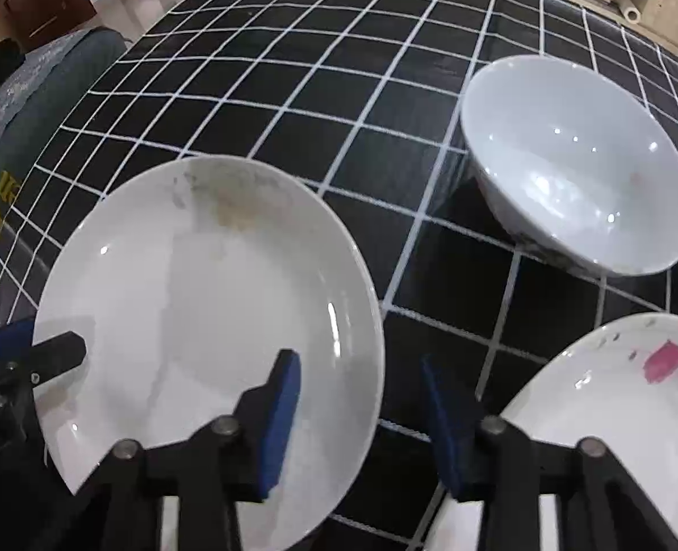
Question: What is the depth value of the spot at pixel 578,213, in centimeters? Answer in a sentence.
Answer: In this image, the depth of the spot at pixel 578,213 is roughly 13.4 centimeters.

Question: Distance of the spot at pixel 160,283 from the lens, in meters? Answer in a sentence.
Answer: From the viewpoint of this photo, the spot at pixel 160,283 is 0.150 meters away.

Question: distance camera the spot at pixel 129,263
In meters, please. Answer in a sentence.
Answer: The spot at pixel 129,263 appears at a camera distance of 0.152 meters.

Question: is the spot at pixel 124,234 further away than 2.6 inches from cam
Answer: yes

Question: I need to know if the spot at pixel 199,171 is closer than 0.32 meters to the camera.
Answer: yes

